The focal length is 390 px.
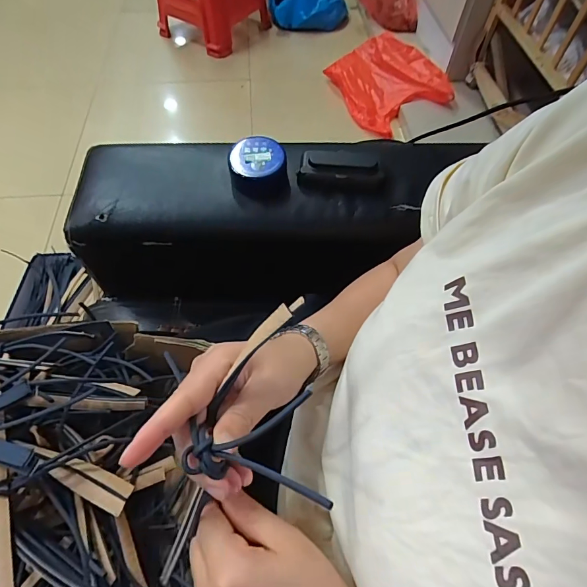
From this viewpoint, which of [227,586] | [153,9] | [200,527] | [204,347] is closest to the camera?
[227,586]

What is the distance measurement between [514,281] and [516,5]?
1325 millimetres

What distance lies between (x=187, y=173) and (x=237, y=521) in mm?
405

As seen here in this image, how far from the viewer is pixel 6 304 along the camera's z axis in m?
1.517

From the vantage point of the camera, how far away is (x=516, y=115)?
1.163 m

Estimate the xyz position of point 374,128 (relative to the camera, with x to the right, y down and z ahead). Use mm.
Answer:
(273, -558, 1333)

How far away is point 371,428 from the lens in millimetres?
245

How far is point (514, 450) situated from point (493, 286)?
8.7 centimetres

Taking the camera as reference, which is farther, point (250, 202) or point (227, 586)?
point (250, 202)

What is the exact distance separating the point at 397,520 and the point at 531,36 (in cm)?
135.0

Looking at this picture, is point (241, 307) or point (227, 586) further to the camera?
point (241, 307)

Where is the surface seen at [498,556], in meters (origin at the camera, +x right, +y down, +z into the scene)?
(0.092, 0.118, 0.178)

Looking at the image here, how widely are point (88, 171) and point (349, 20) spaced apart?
155.4 centimetres

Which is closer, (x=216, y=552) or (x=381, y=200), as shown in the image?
(x=216, y=552)

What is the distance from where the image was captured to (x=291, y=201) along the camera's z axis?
0.484 meters

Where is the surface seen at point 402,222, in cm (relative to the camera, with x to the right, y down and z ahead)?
(13.5, -8.8, 49.0)

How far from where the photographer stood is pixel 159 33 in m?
1.657

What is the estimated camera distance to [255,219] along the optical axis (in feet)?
1.598

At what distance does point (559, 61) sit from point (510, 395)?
116.7 centimetres

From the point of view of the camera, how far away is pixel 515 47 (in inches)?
47.31

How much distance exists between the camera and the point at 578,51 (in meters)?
0.976

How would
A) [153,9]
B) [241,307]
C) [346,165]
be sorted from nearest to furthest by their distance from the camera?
[346,165] < [241,307] < [153,9]

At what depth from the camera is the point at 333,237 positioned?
497 mm
